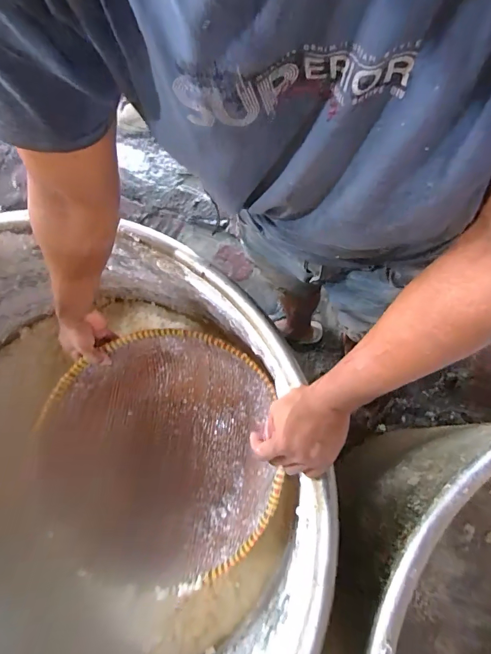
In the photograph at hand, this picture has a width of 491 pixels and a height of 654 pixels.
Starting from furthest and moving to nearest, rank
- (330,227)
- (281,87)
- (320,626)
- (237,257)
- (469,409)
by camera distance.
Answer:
(237,257)
(469,409)
(320,626)
(330,227)
(281,87)

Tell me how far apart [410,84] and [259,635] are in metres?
0.728

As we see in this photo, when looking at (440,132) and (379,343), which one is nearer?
(440,132)

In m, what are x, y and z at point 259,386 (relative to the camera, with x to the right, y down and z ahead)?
(0.026, 0.111, 0.728)

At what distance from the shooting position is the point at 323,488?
0.473 meters

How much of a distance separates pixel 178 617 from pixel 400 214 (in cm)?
81.6

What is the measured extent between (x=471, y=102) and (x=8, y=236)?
24.59 inches

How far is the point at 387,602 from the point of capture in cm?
43.8

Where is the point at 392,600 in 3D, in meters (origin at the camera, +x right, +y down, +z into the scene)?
(0.165, 0.309, 0.437)

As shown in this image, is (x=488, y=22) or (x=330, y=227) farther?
(x=330, y=227)

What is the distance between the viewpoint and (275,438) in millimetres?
454

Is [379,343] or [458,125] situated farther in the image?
[379,343]

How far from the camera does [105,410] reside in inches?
29.88

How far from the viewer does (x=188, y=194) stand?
1.476 metres

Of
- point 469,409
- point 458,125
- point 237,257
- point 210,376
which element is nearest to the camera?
point 458,125

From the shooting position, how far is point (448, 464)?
0.592 meters

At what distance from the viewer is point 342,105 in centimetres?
21.2

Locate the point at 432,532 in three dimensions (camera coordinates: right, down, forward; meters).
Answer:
(0.219, 0.240, 0.453)

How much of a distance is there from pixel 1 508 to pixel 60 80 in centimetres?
87.3

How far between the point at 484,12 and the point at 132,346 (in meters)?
0.666

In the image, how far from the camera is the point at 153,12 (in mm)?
191

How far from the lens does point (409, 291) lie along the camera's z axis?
35.4cm

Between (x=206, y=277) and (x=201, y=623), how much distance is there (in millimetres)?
653
